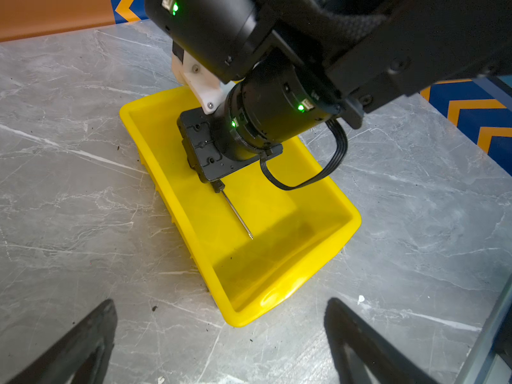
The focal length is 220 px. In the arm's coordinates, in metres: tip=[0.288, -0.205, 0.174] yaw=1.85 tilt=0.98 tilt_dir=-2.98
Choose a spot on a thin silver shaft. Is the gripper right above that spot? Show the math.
Thin silver shaft: at (222, 189)
Where the gripper would land: (196, 314)
Gap right in the picture ~ 0.026 m
Gap up in the picture ~ 0.136 m
Picture right, in the arm's axes = (cos(yaw), sin(yaw)) = (cos(1.85), sin(1.85)) = (-0.276, 0.961)
Picture up, in the arm's axes = (-sin(yaw), cos(yaw)) = (-0.961, -0.276)
Move = gap right * picture right + gap up * picture up = 0.026 * (-0.276, 0.961) + 0.136 * (-0.961, -0.276) = (-0.138, -0.013) m
Target = tip + move = (0.288, -0.205) + (-0.138, -0.013) = (0.150, -0.218) m
Length of the move = sqrt((-0.138)**2 + (-0.013)**2) = 0.139 m
Lined up (within 0.02 m)? 0.139 >= 0.02, so no
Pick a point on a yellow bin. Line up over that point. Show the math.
Yellow bin: at (303, 223)
Where the gripper would land: (196, 314)
Gap right in the picture ~ 0.139 m
Gap up in the picture ~ 0.101 m
Picture right, in the arm's axes = (cos(yaw), sin(yaw)) = (cos(1.85), sin(1.85)) = (-0.276, 0.961)
Picture up, in the arm's axes = (-sin(yaw), cos(yaw)) = (-0.961, -0.276)
Move = gap right * picture right + gap up * picture up = 0.139 * (-0.276, 0.961) + 0.101 * (-0.961, -0.276) = (-0.135, 0.106) m
Target = tip + move = (0.288, -0.205) + (-0.135, 0.106) = (0.153, -0.099) m
Length of the move = sqrt((-0.135)**2 + 0.106**2) = 0.172 m
Lined up before moving (within 0.02 m)? 0.172 >= 0.02, so no
